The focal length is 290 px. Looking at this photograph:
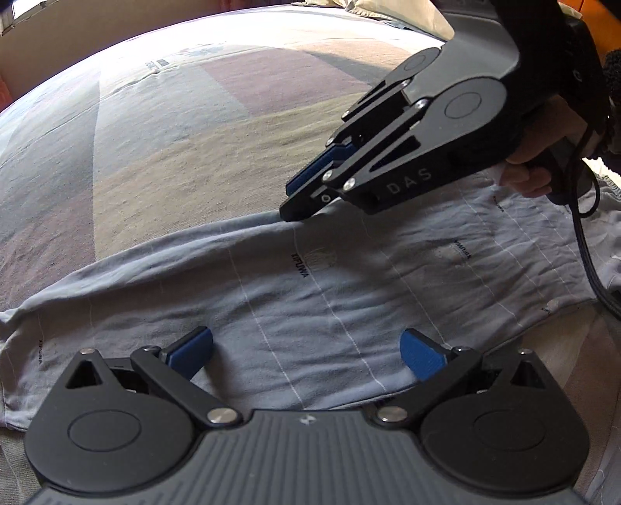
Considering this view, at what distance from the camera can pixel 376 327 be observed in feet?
0.52

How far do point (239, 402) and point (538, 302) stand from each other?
8.72 inches

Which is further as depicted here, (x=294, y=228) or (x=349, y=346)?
(x=294, y=228)

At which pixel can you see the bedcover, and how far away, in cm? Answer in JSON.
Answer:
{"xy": [194, 155], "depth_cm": 22.9}

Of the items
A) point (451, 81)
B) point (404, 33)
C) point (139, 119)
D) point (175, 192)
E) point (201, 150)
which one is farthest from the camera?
point (404, 33)

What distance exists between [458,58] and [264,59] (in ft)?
1.25

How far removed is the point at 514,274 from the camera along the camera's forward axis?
185 mm

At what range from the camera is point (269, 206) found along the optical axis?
0.20m

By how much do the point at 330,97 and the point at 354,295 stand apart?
0.817ft

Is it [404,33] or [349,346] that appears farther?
[404,33]

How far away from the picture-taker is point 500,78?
7.3 centimetres

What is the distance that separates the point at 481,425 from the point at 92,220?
0.872ft

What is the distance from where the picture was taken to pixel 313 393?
0.14 meters

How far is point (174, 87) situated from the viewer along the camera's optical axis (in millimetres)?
315

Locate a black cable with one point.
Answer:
[583, 248]

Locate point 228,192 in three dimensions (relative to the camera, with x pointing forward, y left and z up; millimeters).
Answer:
(207, 60, 52)

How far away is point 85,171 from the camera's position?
0.22 meters

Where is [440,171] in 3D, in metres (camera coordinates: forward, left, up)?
(0.096, -0.050, 0.034)

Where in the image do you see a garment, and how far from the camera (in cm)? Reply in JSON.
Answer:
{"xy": [349, 295], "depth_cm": 16.9}

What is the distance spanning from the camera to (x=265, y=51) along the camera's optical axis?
39.9 centimetres
